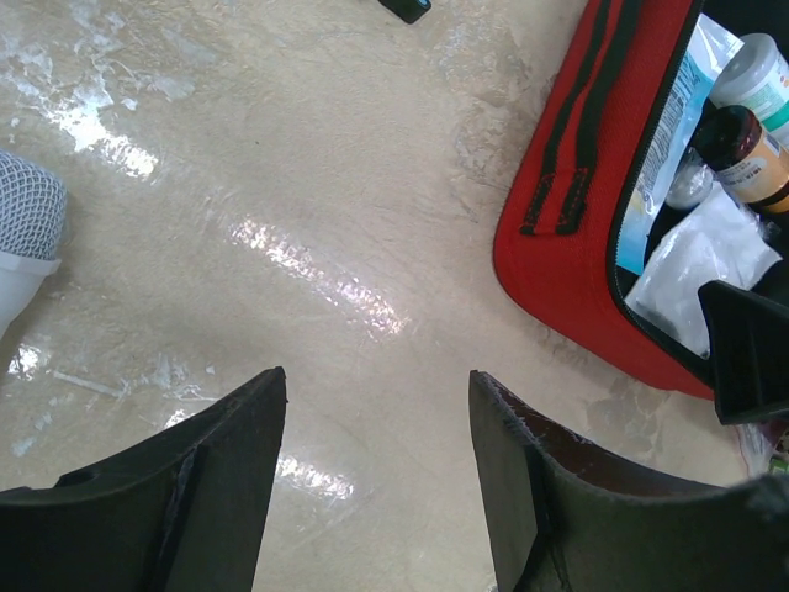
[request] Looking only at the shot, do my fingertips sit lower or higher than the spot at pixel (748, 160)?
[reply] lower
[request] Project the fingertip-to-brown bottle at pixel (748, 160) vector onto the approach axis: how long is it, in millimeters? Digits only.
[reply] 197
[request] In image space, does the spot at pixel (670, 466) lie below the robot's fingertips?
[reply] yes
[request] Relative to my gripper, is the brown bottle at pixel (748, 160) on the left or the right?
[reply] right
